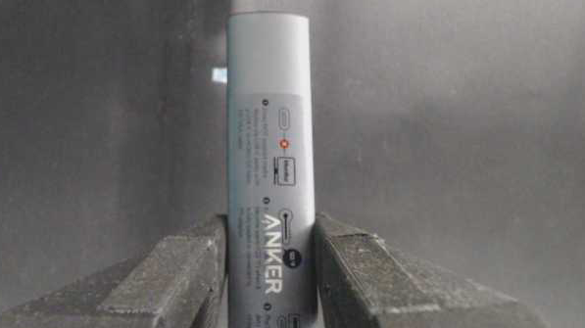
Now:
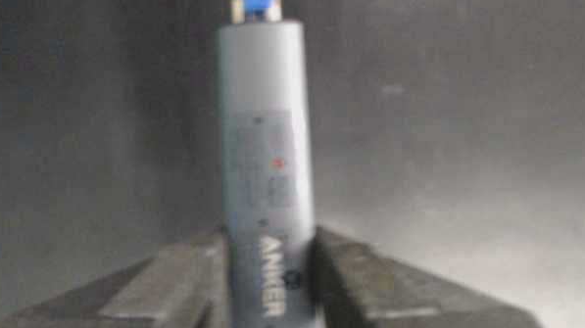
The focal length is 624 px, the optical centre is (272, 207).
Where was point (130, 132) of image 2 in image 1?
[126, 28]
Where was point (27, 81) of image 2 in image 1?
out of view
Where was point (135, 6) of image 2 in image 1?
out of view
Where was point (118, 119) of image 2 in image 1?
[117, 14]
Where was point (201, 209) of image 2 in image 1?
[178, 108]
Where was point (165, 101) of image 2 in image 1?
[164, 8]
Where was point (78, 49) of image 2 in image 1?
out of view
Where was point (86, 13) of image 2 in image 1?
out of view
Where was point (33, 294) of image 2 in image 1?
out of view
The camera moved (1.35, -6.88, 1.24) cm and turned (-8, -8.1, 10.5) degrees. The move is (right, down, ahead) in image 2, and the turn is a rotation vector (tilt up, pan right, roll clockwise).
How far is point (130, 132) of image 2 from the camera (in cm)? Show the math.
Match in image 1: (126, 28)
Lens distortion: small
Without the rotation = (126, 28) rotated by (8, 8.1, -10.5) degrees = (173, -41)
Parallax in y = -41 - 132 = -173 px
Pixels from centre = -41 - 207 = -248 px
Depth = (focal length * move down - pixels from centre * move ahead) / parallax = (624 * (-6.88) - (-248) * 1.24) / (-173) = (-4293.12 - (-307.52)) / (-173) = -3985.6 / (-173) = 23.0 cm
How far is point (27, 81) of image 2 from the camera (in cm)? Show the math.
Match in image 1: out of view, so can't triangulate
Estimated depth: about 23.1 cm
